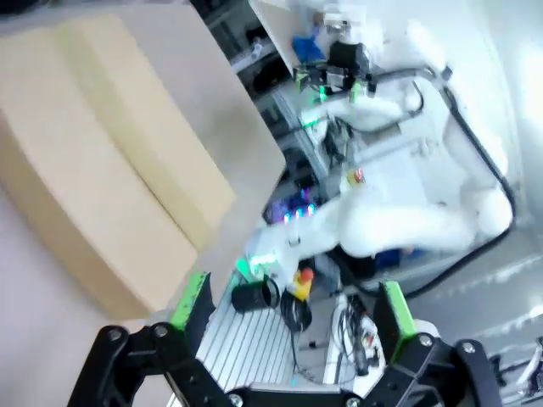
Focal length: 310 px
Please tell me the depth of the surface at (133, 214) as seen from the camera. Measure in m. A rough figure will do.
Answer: 0.32 metres
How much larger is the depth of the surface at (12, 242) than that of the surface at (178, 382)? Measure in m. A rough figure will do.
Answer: 0.19 metres
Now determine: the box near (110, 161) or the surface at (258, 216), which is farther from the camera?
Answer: the surface at (258, 216)
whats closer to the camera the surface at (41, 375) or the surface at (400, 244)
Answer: the surface at (41, 375)
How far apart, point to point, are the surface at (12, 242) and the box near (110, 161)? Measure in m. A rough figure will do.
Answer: 0.16 metres
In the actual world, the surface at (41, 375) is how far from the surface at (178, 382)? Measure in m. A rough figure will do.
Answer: 0.31 metres
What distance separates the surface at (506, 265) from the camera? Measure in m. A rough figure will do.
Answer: 2.49 metres
